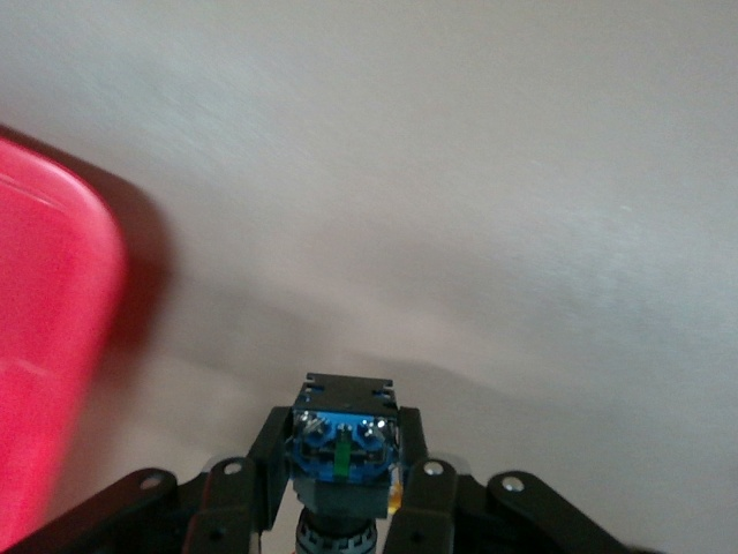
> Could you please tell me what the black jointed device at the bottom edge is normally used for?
It is normally used for grasping and holding objects so they can be picked up and moved.
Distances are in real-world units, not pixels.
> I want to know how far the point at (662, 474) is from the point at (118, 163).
about 30.1 cm
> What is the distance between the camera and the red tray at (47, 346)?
about 21.1 cm
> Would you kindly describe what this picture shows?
The picture shows a smooth grey surface with part of a glossy pinkish-red item with a rounded corner at the left, and a black gripper with a blue part in its middle at the bottom.
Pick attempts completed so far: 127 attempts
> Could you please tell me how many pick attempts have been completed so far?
So far, 127 pick attempts have been completed.
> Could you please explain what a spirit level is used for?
A spirit level is used to check whether a surface is perfectly horizontal or vertical.
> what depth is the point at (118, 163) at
about 19.6 cm
